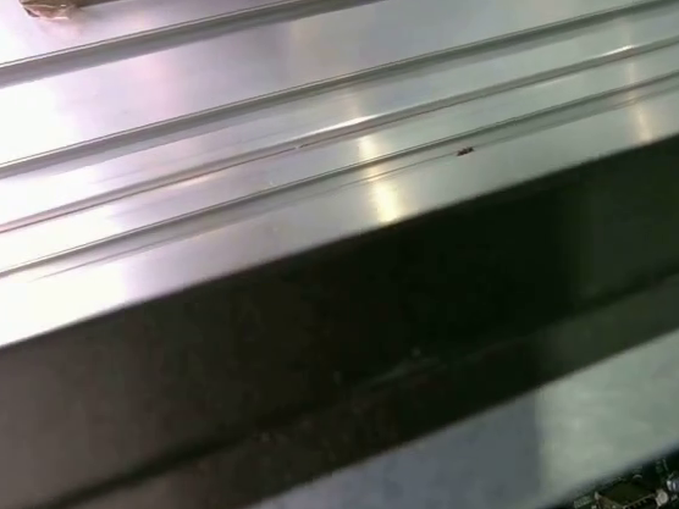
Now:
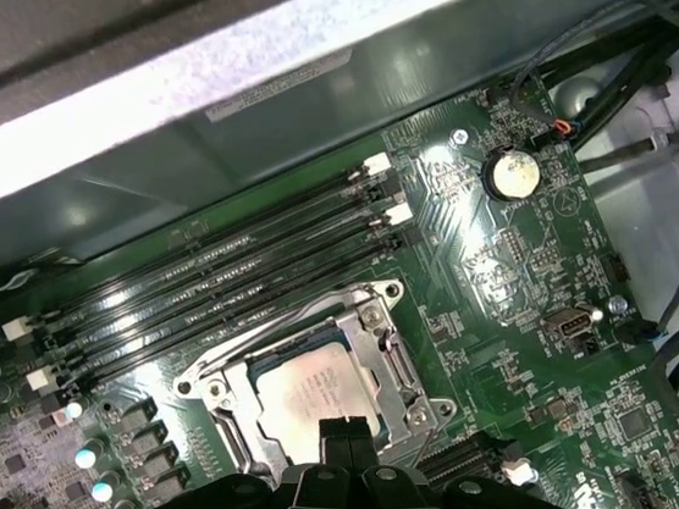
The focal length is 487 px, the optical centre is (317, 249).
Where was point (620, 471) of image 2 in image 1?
out of view
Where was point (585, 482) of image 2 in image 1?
out of view
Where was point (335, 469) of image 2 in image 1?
on the gripper
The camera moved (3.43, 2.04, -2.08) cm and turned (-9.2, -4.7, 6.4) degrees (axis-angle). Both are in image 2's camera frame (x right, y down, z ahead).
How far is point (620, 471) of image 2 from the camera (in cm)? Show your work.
In image 1: out of view, so can't triangulate
Depth ≈ 21.2 cm
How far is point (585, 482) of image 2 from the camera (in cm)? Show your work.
In image 1: out of view, so can't triangulate
Depth ≈ 21.1 cm
